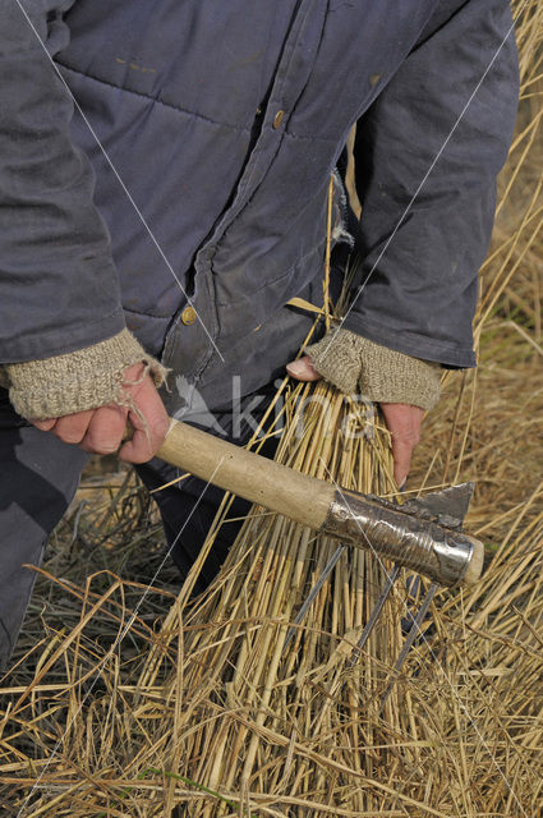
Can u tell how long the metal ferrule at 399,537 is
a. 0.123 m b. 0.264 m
a
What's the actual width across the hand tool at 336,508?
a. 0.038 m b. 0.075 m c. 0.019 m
a
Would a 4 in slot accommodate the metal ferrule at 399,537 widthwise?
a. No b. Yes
b
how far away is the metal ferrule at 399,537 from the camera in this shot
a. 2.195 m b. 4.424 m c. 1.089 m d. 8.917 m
c
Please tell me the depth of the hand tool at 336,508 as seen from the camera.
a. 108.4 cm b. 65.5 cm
a
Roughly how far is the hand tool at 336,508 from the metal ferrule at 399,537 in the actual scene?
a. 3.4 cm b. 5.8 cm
b
